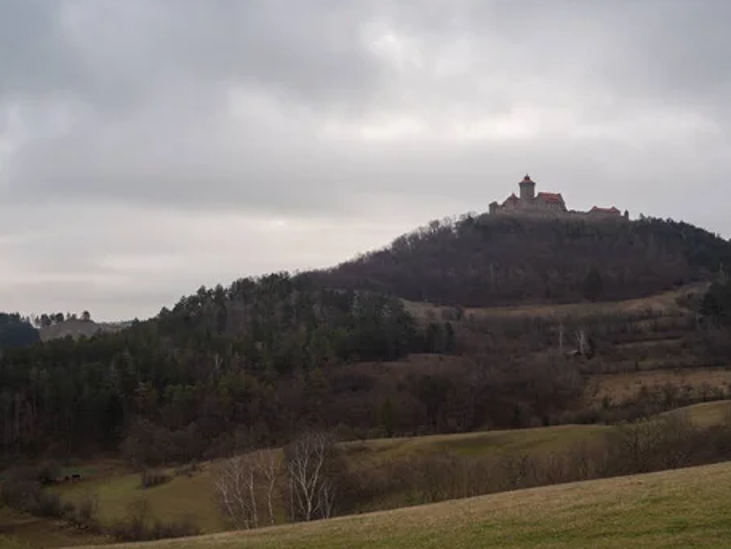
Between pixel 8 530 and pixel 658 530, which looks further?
pixel 8 530

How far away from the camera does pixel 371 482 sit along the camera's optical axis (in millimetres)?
67213

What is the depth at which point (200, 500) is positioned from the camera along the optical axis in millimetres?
79176

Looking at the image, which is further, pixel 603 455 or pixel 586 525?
pixel 603 455

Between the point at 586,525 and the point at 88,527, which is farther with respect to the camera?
the point at 88,527

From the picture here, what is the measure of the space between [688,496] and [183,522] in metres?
48.1

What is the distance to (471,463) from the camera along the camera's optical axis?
2695 inches

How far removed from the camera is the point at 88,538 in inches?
2618

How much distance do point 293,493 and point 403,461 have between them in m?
20.5

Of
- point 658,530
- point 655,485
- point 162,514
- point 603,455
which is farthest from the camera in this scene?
point 162,514

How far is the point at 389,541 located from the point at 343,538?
2477 mm

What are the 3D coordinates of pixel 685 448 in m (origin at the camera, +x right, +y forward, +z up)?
(24.33, 57.46, -13.27)

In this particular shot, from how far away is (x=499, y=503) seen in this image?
3426cm

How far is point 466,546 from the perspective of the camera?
2620 centimetres

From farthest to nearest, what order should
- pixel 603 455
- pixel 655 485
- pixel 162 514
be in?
pixel 162 514
pixel 603 455
pixel 655 485

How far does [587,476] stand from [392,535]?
3036 cm

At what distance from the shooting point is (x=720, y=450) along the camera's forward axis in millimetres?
56841

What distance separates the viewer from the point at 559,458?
64281 millimetres

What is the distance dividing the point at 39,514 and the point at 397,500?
1573 inches

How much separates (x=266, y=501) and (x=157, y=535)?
14.1m

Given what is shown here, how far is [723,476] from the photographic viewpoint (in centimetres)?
3069

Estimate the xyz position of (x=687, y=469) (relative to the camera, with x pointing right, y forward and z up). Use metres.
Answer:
(16.14, 37.92, -9.80)

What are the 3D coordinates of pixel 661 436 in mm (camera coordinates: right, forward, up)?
(23544, 60228, -12862)
